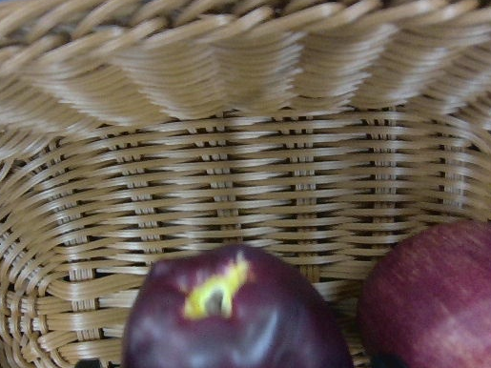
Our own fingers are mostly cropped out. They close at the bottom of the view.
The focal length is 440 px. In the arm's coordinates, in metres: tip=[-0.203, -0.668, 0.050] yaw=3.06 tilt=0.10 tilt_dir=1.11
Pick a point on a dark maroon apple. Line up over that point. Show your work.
Dark maroon apple: pixel (237, 360)
Spot straight below the gripper: (233, 367)
Gap right in the picture ≈ 0.001 m
Gap up in the picture ≈ 0.016 m
Picture right, in the arm's axes = (cos(yaw), sin(yaw)) = (cos(3.06), sin(3.06)) = (-0.997, 0.082)
Picture up, in the arm's axes = (-sin(yaw), cos(yaw)) = (-0.082, -0.997)
Move = gap right × picture right + gap up × picture up = 0.001 × (-0.997, 0.082) + 0.016 × (-0.082, -0.997) = (-0.002, -0.016) m
Goal = tip + move = (-0.203, -0.668) + (-0.002, -0.016) = (-0.205, -0.684) m
Distance to move = √((-0.002)² + (-0.016)²) = 0.016 m
Lined up already (within 0.02 m)? 0.016 < 0.02, so yes
